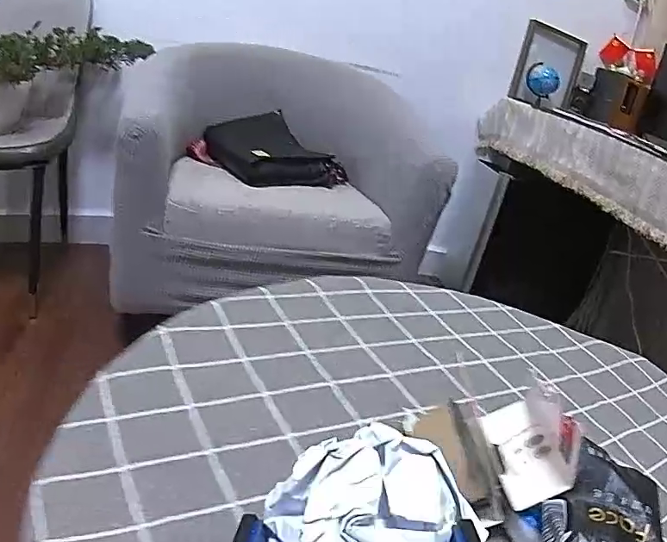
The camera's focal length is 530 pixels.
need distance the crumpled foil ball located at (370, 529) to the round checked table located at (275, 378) 19.1 cm
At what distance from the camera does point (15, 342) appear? 108.1 cm
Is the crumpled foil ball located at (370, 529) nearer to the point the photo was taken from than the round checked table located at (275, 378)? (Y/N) Y
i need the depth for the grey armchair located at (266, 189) 118.4 cm
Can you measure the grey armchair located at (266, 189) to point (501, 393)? 93.7 cm
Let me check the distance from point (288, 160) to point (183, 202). 31.2 cm
